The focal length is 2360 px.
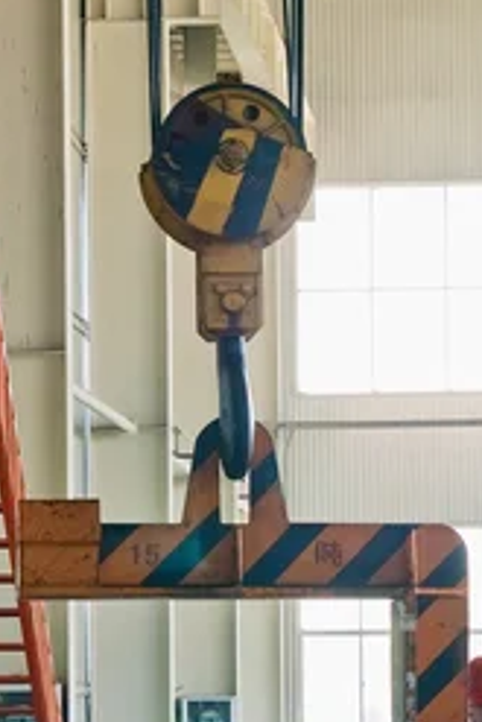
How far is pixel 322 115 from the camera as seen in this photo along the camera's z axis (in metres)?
32.3

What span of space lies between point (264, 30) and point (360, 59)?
6353 mm

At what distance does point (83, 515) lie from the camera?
8065mm

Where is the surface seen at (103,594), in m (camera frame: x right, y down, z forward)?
(-0.46, 0.79, 7.97)

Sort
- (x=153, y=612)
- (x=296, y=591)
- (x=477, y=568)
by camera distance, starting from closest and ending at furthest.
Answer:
(x=296, y=591)
(x=153, y=612)
(x=477, y=568)

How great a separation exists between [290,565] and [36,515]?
2.92 feet

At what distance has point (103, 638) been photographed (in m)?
22.7

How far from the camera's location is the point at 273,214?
827cm

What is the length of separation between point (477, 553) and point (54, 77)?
14148 millimetres

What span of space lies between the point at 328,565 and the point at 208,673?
20589 mm

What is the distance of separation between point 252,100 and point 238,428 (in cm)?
121

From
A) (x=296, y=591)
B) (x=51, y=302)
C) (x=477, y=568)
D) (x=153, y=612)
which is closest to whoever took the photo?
(x=296, y=591)

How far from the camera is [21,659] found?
18.2m

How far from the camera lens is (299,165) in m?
8.29

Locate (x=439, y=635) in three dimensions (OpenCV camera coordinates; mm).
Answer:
(703, 970, 8308)

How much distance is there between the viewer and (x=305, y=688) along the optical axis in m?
31.0

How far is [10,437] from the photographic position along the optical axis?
1521 cm

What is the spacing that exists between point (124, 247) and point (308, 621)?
9.46 metres

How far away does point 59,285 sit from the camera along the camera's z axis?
18.0 meters

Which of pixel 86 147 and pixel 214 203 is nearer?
pixel 214 203

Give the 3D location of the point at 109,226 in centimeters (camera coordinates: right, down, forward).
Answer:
(-126, -129, 2298)

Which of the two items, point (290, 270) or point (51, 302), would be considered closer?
point (51, 302)

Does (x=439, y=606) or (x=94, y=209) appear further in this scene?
(x=94, y=209)
